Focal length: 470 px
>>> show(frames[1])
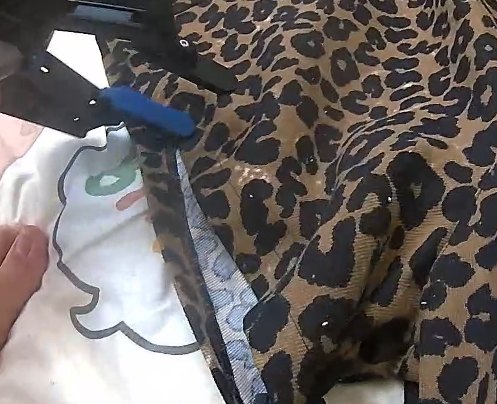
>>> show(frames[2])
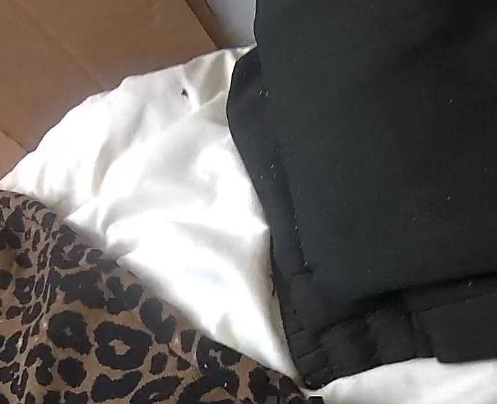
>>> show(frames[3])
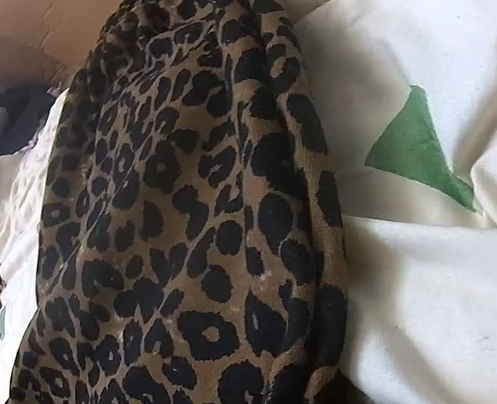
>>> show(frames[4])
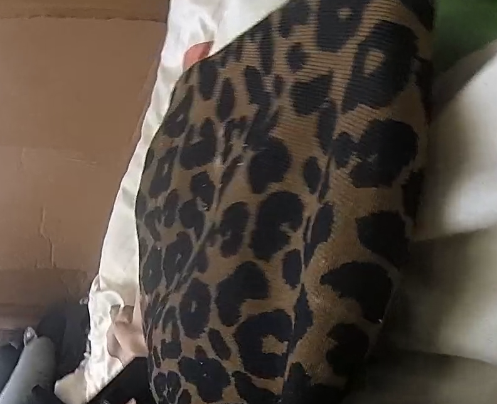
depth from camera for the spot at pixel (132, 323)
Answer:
about 409 millimetres
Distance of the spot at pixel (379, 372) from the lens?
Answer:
about 126 millimetres
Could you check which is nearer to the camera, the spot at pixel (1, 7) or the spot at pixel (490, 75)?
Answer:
the spot at pixel (490, 75)
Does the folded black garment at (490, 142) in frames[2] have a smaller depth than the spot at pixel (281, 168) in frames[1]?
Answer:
yes
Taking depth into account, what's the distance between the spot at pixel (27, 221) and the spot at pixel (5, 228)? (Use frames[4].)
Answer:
about 43 millimetres
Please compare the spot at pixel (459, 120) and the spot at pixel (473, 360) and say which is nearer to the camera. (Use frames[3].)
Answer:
the spot at pixel (473, 360)
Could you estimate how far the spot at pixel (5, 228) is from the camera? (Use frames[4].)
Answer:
about 651 millimetres
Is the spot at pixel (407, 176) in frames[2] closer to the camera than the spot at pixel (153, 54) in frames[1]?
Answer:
yes
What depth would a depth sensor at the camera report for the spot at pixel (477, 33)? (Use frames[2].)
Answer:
about 209 millimetres
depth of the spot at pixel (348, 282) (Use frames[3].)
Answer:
about 128 millimetres
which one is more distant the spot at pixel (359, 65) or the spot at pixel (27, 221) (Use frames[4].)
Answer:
the spot at pixel (27, 221)
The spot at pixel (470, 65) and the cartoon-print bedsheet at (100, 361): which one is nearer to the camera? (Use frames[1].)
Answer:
the cartoon-print bedsheet at (100, 361)
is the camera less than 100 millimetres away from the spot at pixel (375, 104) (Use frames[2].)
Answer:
no
